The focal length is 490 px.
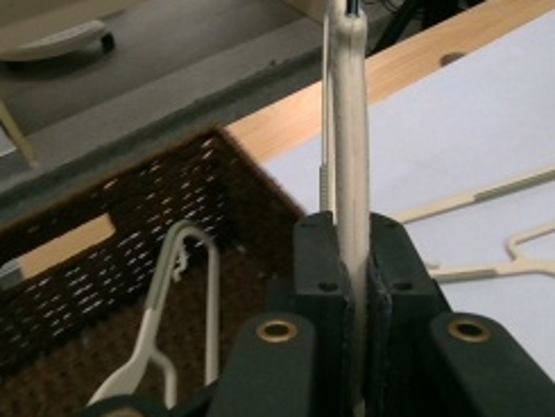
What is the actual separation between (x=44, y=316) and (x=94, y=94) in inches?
57.58

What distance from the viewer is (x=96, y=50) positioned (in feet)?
6.077

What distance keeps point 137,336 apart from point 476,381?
1.110 ft

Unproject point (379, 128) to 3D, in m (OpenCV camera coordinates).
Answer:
(0.106, -0.083, 0.511)

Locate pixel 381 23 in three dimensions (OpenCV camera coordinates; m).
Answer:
(0.380, -0.670, 1.792)

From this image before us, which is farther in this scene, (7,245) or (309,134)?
(309,134)

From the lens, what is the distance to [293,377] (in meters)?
0.062

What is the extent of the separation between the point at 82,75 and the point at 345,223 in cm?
185.1

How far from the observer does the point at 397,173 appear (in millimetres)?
465

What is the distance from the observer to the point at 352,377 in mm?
85

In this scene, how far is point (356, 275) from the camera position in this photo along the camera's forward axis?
0.289 feet

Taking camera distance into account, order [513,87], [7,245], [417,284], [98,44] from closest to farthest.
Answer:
1. [417,284]
2. [7,245]
3. [513,87]
4. [98,44]

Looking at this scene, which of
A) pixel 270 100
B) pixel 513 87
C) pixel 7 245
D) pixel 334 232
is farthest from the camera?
pixel 270 100

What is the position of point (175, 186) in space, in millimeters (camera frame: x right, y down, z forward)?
(-72, -15, 353)

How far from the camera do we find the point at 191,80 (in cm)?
168.0

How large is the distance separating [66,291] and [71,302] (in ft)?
0.038

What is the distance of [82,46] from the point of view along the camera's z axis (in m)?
1.749

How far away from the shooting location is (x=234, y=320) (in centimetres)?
36.8

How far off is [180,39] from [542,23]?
147.6 cm

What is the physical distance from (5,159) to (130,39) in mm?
732

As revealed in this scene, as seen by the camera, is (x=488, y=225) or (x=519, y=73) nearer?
(x=488, y=225)

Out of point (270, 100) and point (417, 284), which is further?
point (270, 100)

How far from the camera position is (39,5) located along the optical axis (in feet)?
4.134
